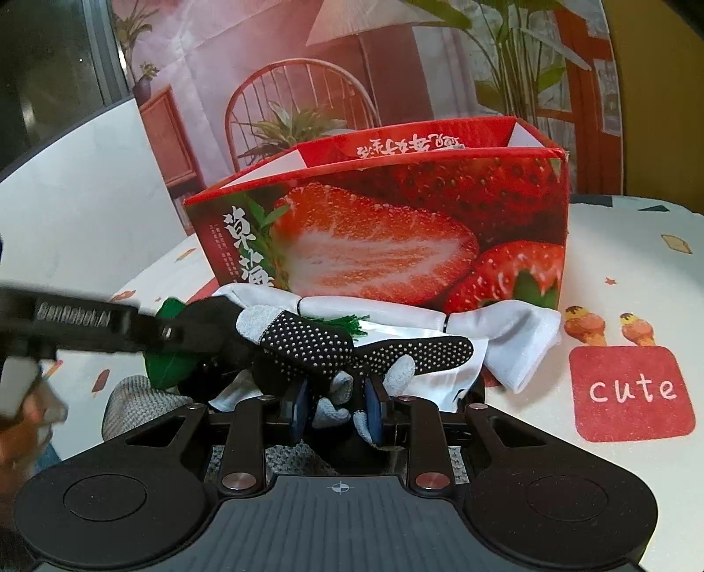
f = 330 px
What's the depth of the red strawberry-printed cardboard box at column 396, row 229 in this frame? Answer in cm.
about 21.0 cm
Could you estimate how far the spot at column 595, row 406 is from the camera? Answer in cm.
about 14.5 cm
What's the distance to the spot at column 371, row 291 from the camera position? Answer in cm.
about 25.0 cm
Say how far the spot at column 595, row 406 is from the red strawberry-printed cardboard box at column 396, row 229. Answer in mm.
about 172 mm
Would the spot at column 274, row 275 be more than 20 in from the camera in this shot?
no
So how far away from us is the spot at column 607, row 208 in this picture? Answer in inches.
about 13.3 in
